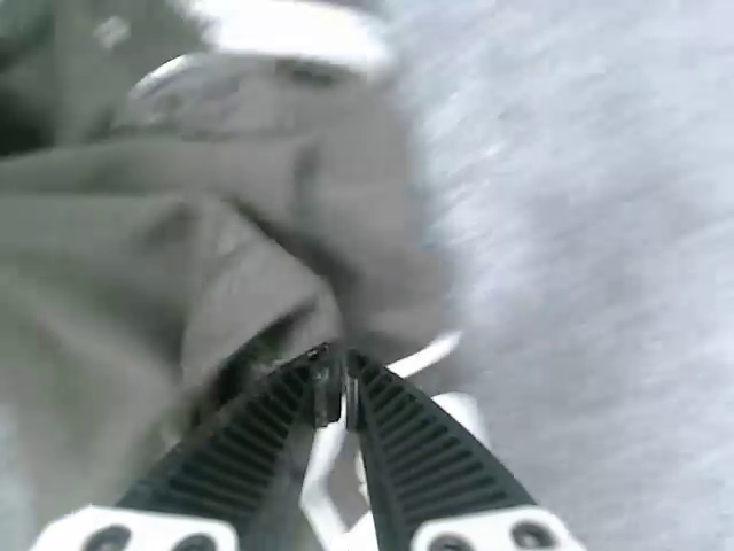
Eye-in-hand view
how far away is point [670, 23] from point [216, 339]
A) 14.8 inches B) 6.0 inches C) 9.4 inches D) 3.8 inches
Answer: B) 6.0 inches
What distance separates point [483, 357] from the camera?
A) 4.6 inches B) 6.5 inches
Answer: B) 6.5 inches
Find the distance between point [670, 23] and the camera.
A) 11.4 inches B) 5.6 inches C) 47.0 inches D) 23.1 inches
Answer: B) 5.6 inches
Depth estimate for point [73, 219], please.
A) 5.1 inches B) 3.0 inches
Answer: A) 5.1 inches
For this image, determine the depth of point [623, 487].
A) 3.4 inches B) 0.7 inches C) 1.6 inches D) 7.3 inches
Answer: D) 7.3 inches
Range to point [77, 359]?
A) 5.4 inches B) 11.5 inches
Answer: A) 5.4 inches
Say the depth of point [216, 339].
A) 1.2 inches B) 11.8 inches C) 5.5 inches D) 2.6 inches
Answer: C) 5.5 inches
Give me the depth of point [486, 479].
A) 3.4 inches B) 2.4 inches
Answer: A) 3.4 inches
